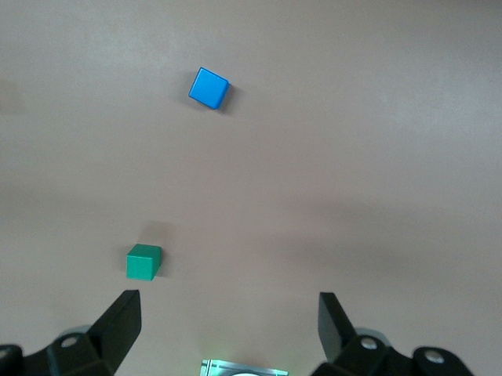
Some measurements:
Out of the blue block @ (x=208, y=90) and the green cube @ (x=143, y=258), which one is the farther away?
The green cube.

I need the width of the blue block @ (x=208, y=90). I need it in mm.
51 mm.

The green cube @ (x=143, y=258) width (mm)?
60 mm.

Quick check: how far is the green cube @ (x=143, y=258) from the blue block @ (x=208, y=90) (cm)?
32.2 cm.

